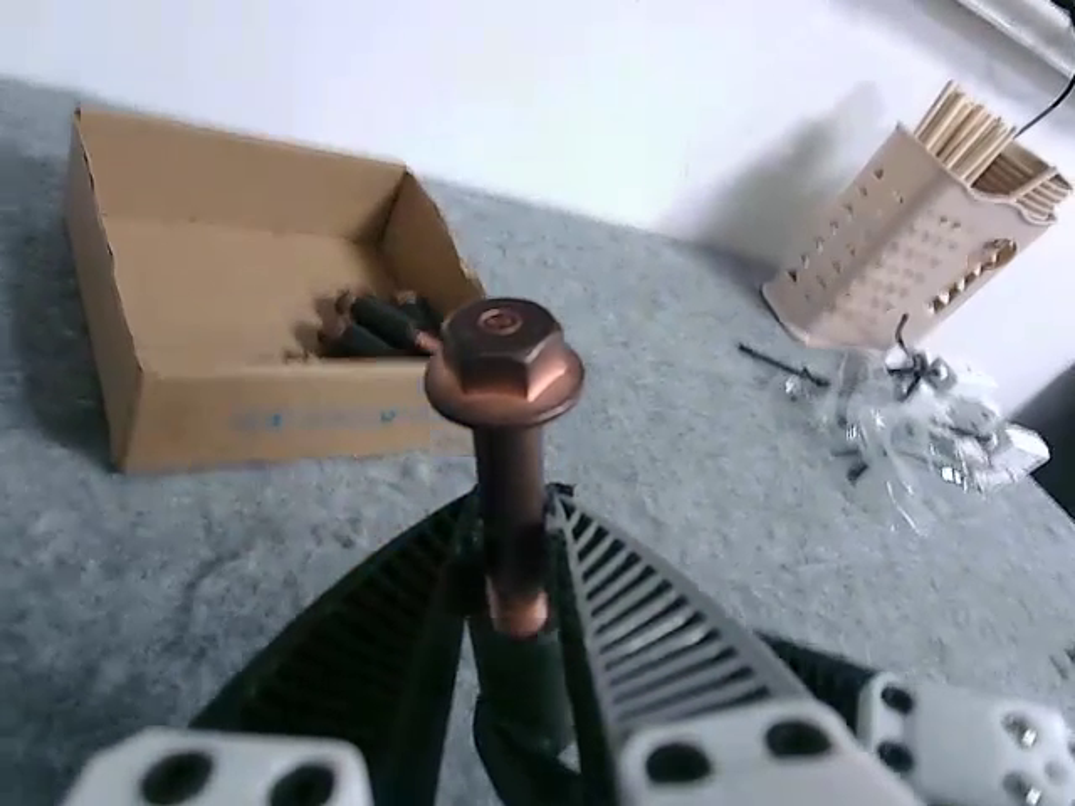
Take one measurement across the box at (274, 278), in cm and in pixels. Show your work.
Actual size ≈ 15.6 cm
Edges: (81, 292), (463, 266)
Size in pixels = √((463 − 81)² + (292 − 266)²) = 383 px
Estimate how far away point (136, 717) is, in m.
0.207
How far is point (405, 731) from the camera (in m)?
0.081
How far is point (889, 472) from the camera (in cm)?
49.3
